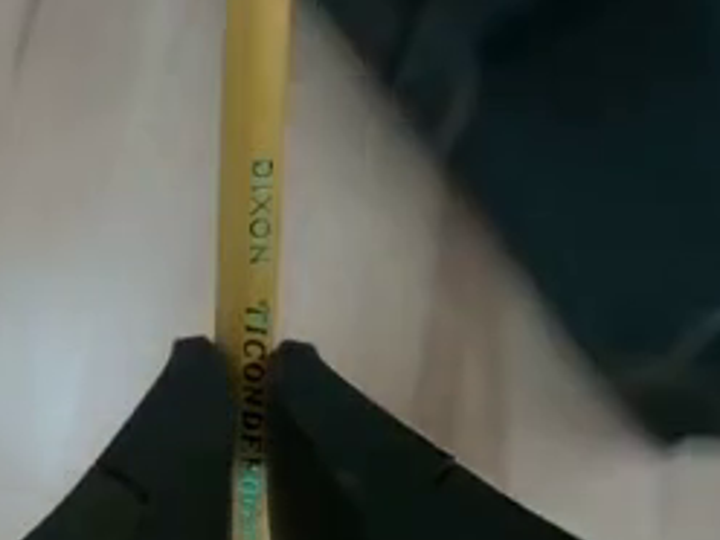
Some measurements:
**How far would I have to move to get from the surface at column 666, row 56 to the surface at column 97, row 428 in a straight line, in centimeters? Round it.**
Straight line: 17 cm.

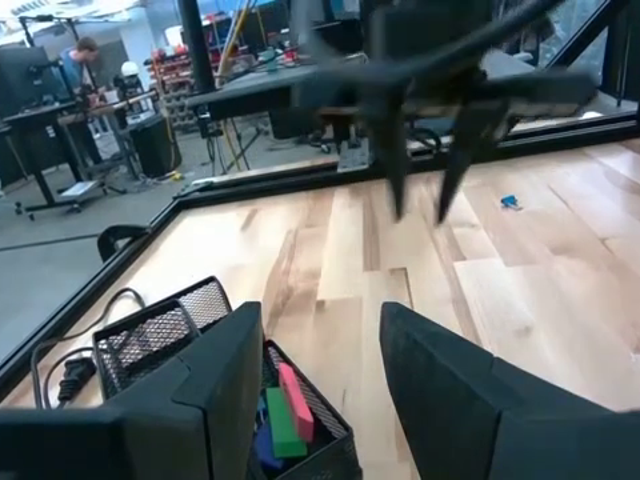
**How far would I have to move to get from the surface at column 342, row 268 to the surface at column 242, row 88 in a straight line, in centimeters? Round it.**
Straight line: 79 cm.

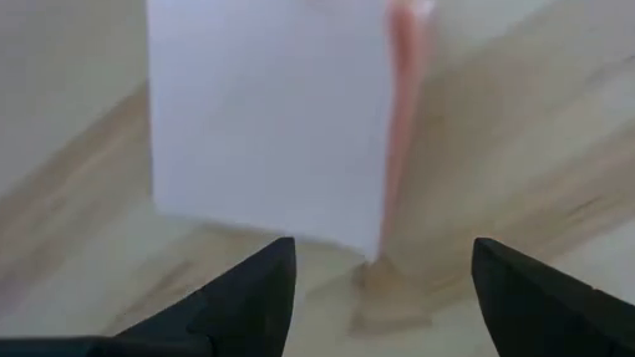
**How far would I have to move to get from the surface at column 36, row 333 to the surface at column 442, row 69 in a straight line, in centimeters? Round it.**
Straight line: 23 cm.

